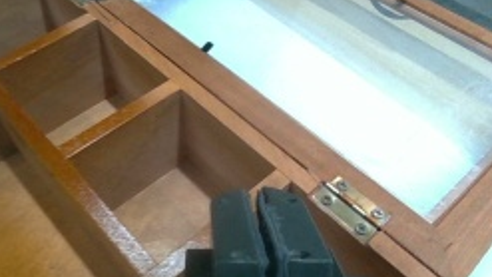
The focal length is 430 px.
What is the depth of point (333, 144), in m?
0.234
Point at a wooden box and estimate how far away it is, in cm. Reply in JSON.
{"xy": [26, 134], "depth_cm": 16.8}
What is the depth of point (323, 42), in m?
0.277
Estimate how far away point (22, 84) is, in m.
0.204
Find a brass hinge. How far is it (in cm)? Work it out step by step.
Location: (347, 206)
Opposite edges: (322, 184), (377, 230)
Apparent span = sqrt((377 - 322)^2 + (230 - 184)^2) = 72 px
Physical span ≈ 2.4 cm
Depth = focal length * physical span / apparent span = 430 * 2.4 / 72 = 14.3 cm
